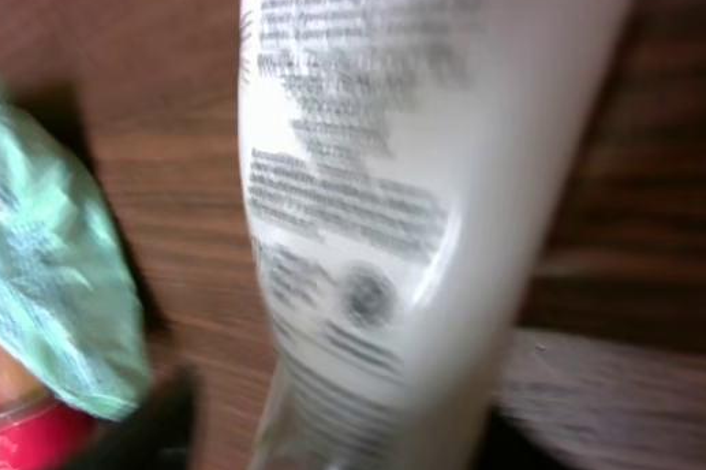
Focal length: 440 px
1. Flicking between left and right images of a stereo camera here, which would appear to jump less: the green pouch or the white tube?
The green pouch
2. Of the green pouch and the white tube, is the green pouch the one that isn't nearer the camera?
Yes
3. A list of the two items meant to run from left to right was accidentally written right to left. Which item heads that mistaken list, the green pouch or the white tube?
The white tube
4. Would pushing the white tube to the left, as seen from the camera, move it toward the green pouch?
Yes
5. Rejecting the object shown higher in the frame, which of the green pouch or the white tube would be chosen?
The green pouch
